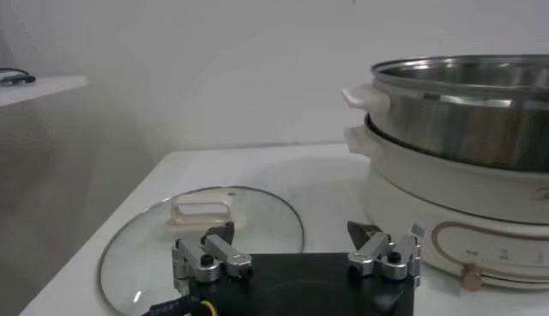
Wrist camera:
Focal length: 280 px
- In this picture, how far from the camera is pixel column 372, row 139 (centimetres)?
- The distance from the camera to pixel column 372, row 139 is 34.9 centimetres.
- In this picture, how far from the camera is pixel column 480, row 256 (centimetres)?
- The distance from the camera to pixel column 480, row 256 is 28.2 centimetres.
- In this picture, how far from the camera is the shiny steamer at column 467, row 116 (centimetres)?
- The distance from the camera to the shiny steamer at column 467, row 116 is 24.6 centimetres.
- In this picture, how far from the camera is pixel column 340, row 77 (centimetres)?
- The distance from the camera to pixel column 340, row 77 is 66.4 centimetres.
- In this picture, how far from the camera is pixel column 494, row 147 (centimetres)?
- The distance from the camera to pixel column 494, row 147 is 24.2 centimetres.
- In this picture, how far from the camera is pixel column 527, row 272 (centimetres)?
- The distance from the camera to pixel column 527, row 272 is 27.5 centimetres.
